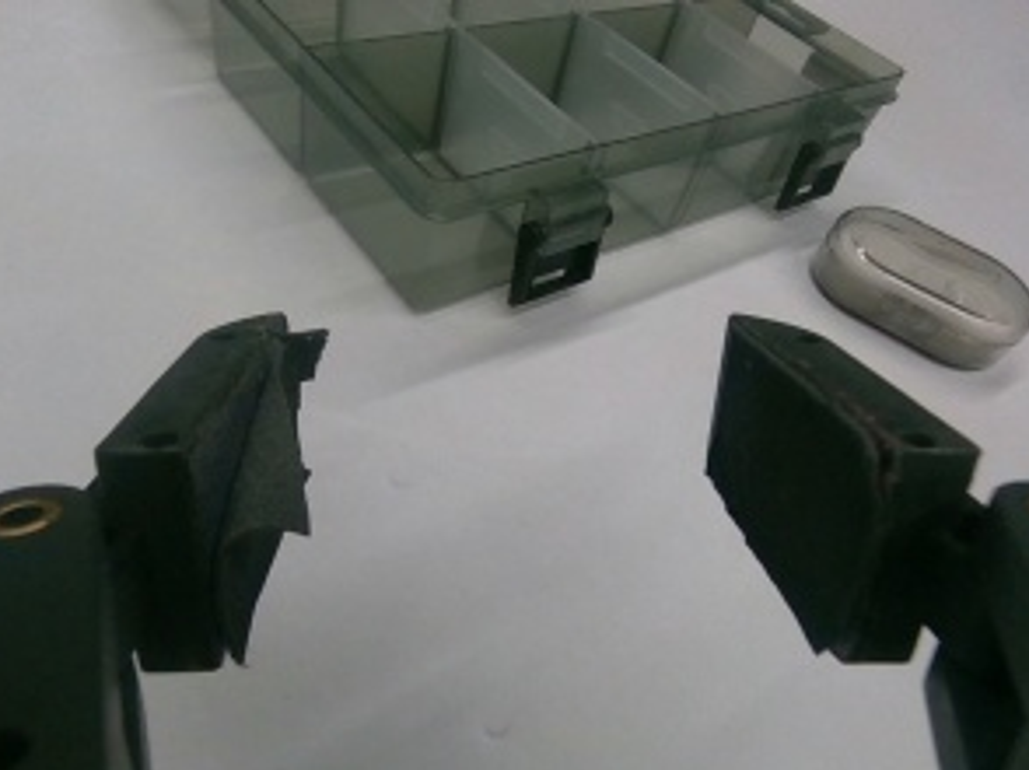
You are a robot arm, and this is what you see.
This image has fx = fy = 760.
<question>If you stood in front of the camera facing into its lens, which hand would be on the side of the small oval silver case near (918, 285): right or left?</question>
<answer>left</answer>
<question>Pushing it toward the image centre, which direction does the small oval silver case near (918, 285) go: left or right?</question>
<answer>left</answer>
